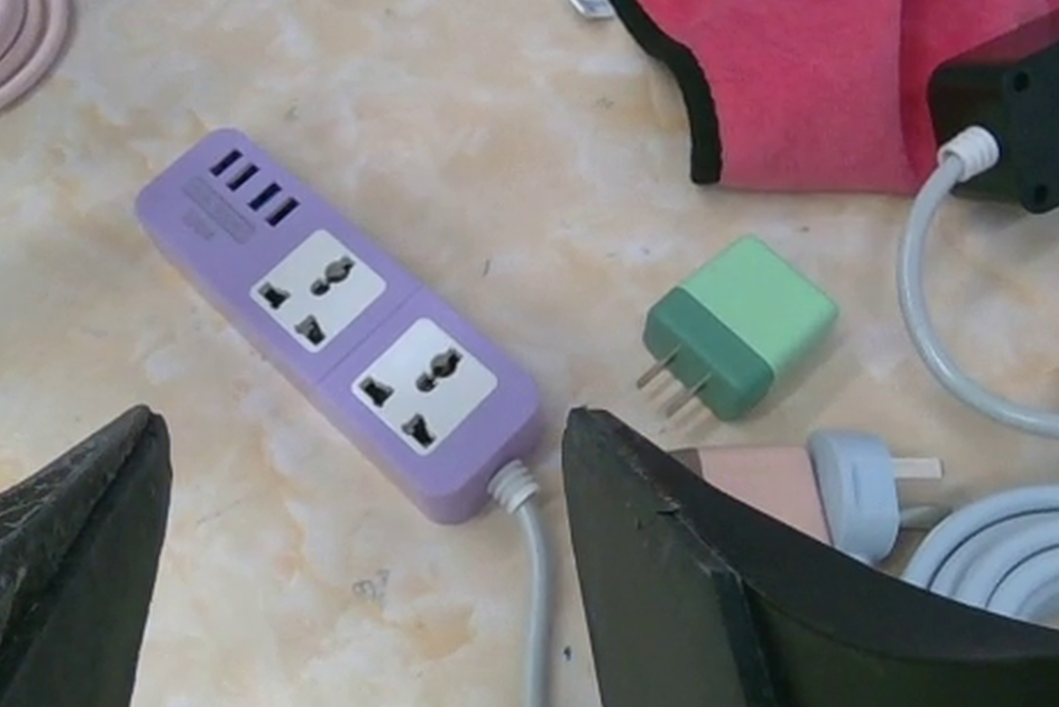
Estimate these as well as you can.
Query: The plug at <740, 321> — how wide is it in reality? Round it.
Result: 2 in
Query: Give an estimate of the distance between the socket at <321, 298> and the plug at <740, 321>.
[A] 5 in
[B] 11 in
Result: A
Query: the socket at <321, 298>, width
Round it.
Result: 2 in
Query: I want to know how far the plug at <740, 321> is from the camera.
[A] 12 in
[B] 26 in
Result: A
